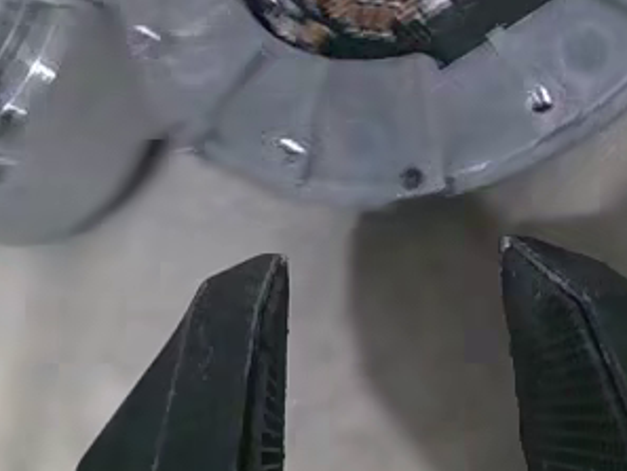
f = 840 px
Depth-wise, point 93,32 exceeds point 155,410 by 0.072 meters.
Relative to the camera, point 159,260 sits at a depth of 0.157 meters.
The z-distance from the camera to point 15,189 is 0.150 meters.
